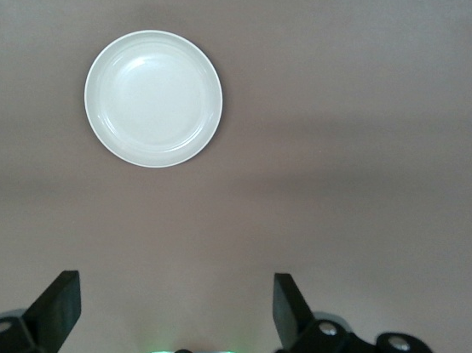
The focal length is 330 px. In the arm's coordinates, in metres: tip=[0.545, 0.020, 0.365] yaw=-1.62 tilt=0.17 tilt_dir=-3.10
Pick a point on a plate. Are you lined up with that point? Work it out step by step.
Plate: pixel (152, 94)
Where the gripper would land: (188, 132)
Error right in the picture ≈ -0.051 m
Error up in the picture ≈ 0.059 m
Picture right, in the arm's axes = (cos(yaw), sin(yaw)) = (cos(-1.62), sin(-1.62)) = (-0.049, -0.999)
Picture up, in the arm's axes = (-sin(yaw), cos(yaw)) = (0.999, -0.049)
Move = error right * picture right + error up * picture up = -0.051 * (-0.049, -0.999) + 0.059 * (0.999, -0.049) = (0.061, 0.048) m
Target = tip + move = (0.545, 0.020) + (0.061, 0.048) = (0.606, 0.068) m
Distance to move = sqrt(0.061^2 + 0.048^2) = 0.078 m
Lined up (within 0.02 m)? 0.078 >= 0.02, so no
